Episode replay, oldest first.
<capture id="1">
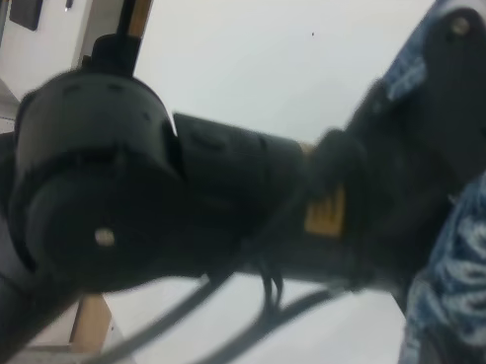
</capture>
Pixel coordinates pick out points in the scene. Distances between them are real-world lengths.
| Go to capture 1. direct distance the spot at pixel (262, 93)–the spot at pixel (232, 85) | 6 cm |
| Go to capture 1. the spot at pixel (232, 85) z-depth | 63 cm |
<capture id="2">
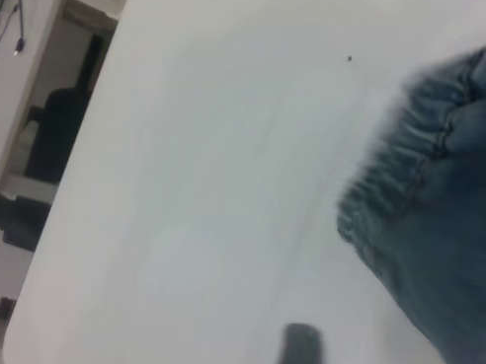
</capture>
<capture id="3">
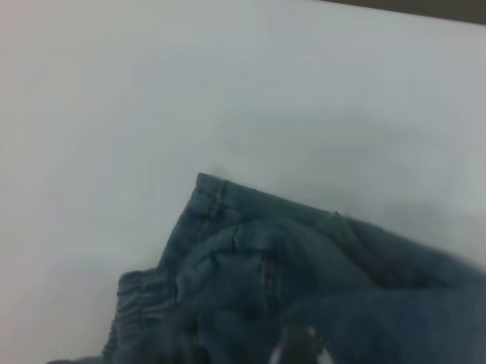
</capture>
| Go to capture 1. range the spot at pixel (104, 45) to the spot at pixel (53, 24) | 57 cm |
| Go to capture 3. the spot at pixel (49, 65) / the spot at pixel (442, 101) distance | 32 cm |
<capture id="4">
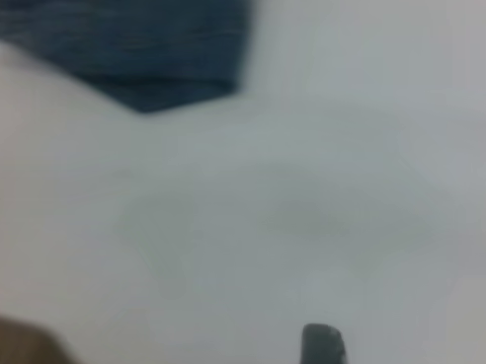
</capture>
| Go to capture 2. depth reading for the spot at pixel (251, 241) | 39 cm |
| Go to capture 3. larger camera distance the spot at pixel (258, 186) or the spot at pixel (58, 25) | the spot at pixel (58, 25) |
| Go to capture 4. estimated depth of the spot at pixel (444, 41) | 58 cm |
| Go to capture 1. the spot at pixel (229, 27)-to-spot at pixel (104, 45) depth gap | 188 cm |
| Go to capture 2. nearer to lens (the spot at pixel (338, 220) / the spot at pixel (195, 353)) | the spot at pixel (338, 220) |
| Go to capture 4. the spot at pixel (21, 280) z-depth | 53 cm |
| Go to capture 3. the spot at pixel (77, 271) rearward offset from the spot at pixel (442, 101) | 11 cm |
